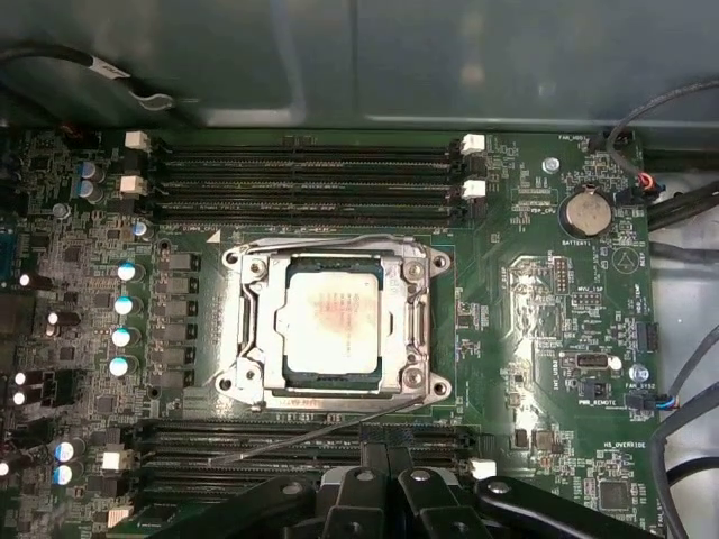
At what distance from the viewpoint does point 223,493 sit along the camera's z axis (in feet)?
0.619

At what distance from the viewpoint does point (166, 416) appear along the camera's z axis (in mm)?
196

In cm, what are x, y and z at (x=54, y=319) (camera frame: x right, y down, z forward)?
(-13.1, 1.9, 19.0)

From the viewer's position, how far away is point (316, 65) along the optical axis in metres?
0.166

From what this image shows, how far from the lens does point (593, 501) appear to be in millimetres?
190

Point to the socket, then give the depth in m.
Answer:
(334, 320), 0.193 m

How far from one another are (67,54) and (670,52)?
214 millimetres

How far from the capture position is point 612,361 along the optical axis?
0.612 feet

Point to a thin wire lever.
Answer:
(319, 431)

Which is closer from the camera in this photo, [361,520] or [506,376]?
[361,520]

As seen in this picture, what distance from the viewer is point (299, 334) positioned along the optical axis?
19.3cm

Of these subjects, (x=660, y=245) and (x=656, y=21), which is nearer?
(x=656, y=21)

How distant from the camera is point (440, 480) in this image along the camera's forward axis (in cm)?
10.9

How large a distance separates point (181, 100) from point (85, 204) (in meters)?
0.069

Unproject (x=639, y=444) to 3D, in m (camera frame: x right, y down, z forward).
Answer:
(0.124, 0.074, 0.193)

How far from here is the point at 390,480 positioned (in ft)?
0.380

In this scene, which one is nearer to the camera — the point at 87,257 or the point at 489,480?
the point at 489,480

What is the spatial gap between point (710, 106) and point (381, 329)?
17.0cm

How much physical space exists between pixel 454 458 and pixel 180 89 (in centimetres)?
19.5
